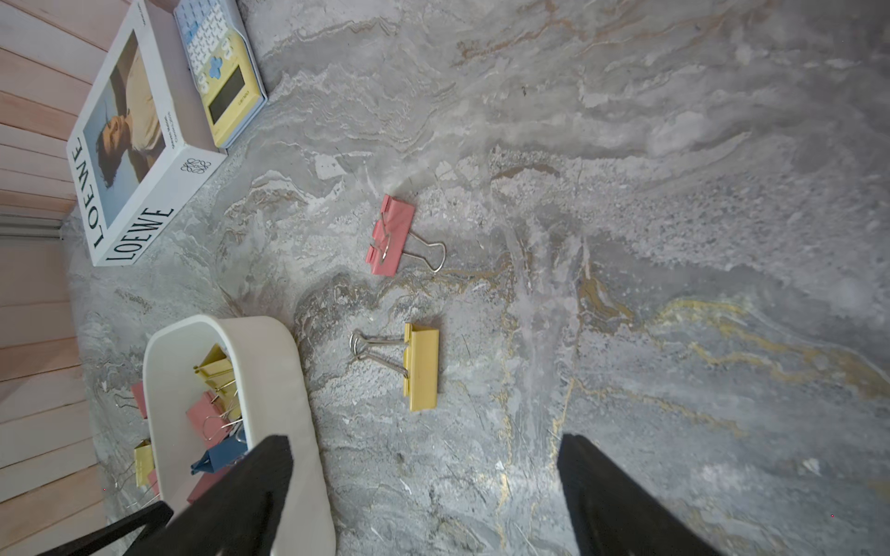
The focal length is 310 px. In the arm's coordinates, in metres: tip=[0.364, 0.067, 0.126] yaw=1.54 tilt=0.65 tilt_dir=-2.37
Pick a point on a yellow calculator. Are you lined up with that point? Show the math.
Yellow calculator: pixel (208, 20)
Where the gripper would land, going straight down: (517, 355)
Offset right in the image ≈ -0.299 m
Offset up in the image ≈ 0.278 m
Image right, in the arm's axes = (cos(yaw), sin(yaw)) = (cos(1.54), sin(1.54)) = (0.031, 1.000)
Image up, in the arm's axes = (-sin(yaw), cos(yaw)) = (-1.000, 0.031)
Move = offset right × image right + offset up × image up = -0.299 × (0.031, 1.000) + 0.278 × (-1.000, 0.031) = (-0.287, -0.290) m
Target = tip + move = (0.364, 0.067) + (-0.287, -0.290) = (0.077, -0.223) m
Distance to move = √((-0.287)² + (-0.290)²) = 0.408 m
Lined up (within 0.02 m)? 0.408 ≥ 0.02, so no
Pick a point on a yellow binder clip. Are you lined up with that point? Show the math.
Yellow binder clip: pixel (418, 371)
Where the gripper would land, going straight down: (517, 355)
Offset right in the image ≈ -0.061 m
Offset up in the image ≈ -0.014 m
Image right, in the arm's axes = (cos(yaw), sin(yaw)) = (cos(1.54), sin(1.54)) = (0.031, 1.000)
Image up, in the arm's axes = (-sin(yaw), cos(yaw)) = (-1.000, 0.031)
Move = offset right × image right + offset up × image up = -0.061 × (0.031, 1.000) + (-0.014) × (-1.000, 0.031) = (0.012, -0.061) m
Target = tip + move = (0.364, 0.067) + (0.012, -0.061) = (0.376, 0.006) m
Distance to move = √(0.012² + (-0.061)²) = 0.062 m
Lined up (within 0.02 m)? 0.062 ≥ 0.02, so no
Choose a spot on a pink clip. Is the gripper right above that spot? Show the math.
Pink clip: pixel (397, 213)
Where the gripper would land, going straight down: (517, 355)
Offset right in the image ≈ -0.079 m
Offset up in the image ≈ 0.087 m
Image right, in the arm's axes = (cos(yaw), sin(yaw)) = (cos(1.54), sin(1.54)) = (0.031, 1.000)
Image up, in the arm's axes = (-sin(yaw), cos(yaw)) = (-1.000, 0.031)
Move = offset right × image right + offset up × image up = -0.079 × (0.031, 1.000) + 0.087 × (-1.000, 0.031) = (-0.089, -0.076) m
Target = tip + move = (0.364, 0.067) + (-0.089, -0.076) = (0.275, -0.009) m
Distance to move = √((-0.089)² + (-0.076)²) = 0.117 m
Lined up (within 0.02 m)? 0.117 ≥ 0.02, so no
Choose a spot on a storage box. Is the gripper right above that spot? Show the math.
Storage box: pixel (143, 153)
Where the gripper would land, going straight down: (517, 355)
Offset right in the image ≈ -0.387 m
Offset up in the image ≈ 0.162 m
Image right, in the arm's axes = (cos(yaw), sin(yaw)) = (cos(1.54), sin(1.54)) = (0.031, 1.000)
Image up, in the arm's axes = (-sin(yaw), cos(yaw)) = (-1.000, 0.031)
Move = offset right × image right + offset up × image up = -0.387 × (0.031, 1.000) + 0.162 × (-1.000, 0.031) = (-0.174, -0.382) m
Target = tip + move = (0.364, 0.067) + (-0.174, -0.382) = (0.190, -0.315) m
Distance to move = √((-0.174)² + (-0.382)²) = 0.420 m
Lined up (within 0.02 m)? 0.420 ≥ 0.02, so no
